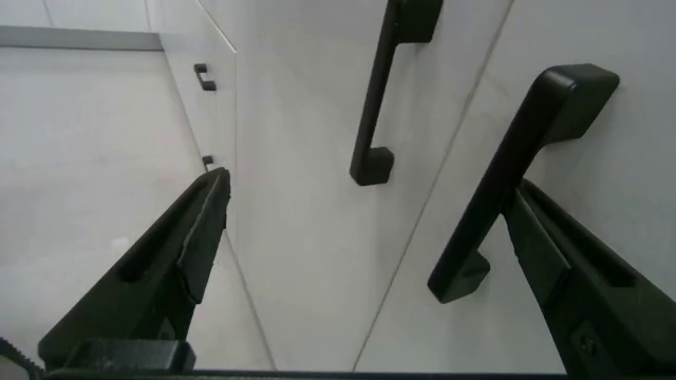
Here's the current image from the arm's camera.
Operator: Along the viewing direction, how far away is pixel (342, 63)?
A. 8.5 inches
B. 4.4 inches
C. 2.3 inches
Robot: A. 8.5 inches
Operator: Estimate, in the real 3D scene, the distance from pixel (463, 95) to pixel (531, 312).
A. 3.6 inches
B. 5.2 inches
C. 2.5 inches
Robot: A. 3.6 inches
Operator: Looking at this photo, is pixel (646, 25) or pixel (531, 312) farther from where the picture was taken?
A. pixel (646, 25)
B. pixel (531, 312)
Robot: B. pixel (531, 312)
Operator: From the camera, how far is pixel (97, 25)?
A. 112.9 inches
B. 60.0 inches
Robot: B. 60.0 inches
Operator: Checking: how far is pixel (43, 309) from my camera right now?
A. 27.2 inches
B. 46.7 inches
C. 15.8 inches
Robot: A. 27.2 inches
Operator: I want to know how far pixel (70, 137) is from the camera.
A. 44.7 inches
B. 13.6 inches
C. 24.6 inches
Robot: A. 44.7 inches
